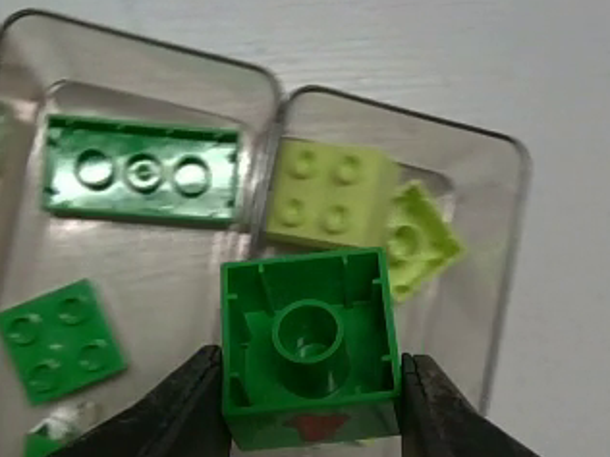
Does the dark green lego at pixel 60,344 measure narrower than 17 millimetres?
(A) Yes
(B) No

(B) No

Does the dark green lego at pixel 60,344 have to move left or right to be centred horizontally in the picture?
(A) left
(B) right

(B) right

